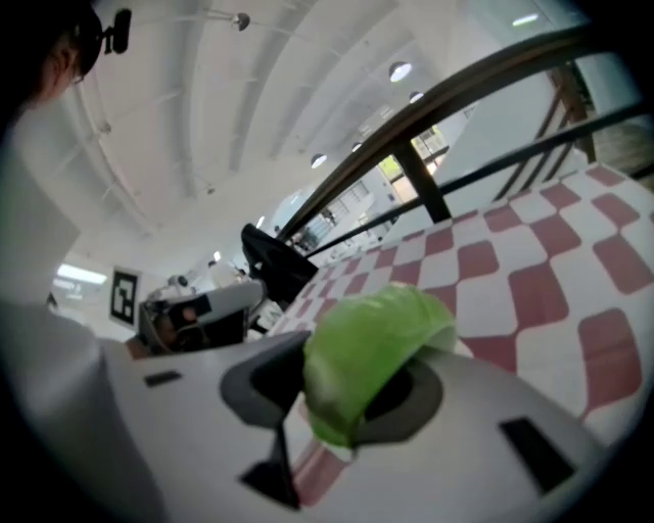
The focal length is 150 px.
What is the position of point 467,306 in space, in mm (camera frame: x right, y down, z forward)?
(191, 69, 168)

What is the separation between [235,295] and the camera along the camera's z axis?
16.4 centimetres

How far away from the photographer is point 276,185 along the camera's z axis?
16.796 feet

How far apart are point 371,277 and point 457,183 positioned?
0.367m

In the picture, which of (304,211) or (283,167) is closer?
(304,211)

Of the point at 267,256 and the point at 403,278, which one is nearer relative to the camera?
the point at 403,278

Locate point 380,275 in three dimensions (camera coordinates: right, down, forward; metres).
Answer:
(0.126, 0.044, 0.375)

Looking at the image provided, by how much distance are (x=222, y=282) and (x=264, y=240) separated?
255.2 cm

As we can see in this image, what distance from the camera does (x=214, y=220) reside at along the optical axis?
3.921m

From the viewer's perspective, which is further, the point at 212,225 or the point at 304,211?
the point at 212,225

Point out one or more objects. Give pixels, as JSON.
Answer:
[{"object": "vegetable", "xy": [370, 353]}]

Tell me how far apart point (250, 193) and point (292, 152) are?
2393 millimetres

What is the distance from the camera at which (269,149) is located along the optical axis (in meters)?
4.443

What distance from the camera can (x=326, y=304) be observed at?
438mm

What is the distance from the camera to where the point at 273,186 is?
5.041 m

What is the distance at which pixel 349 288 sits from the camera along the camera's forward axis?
0.421 metres

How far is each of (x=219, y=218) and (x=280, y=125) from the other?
338.6cm

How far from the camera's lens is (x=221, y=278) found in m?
2.540
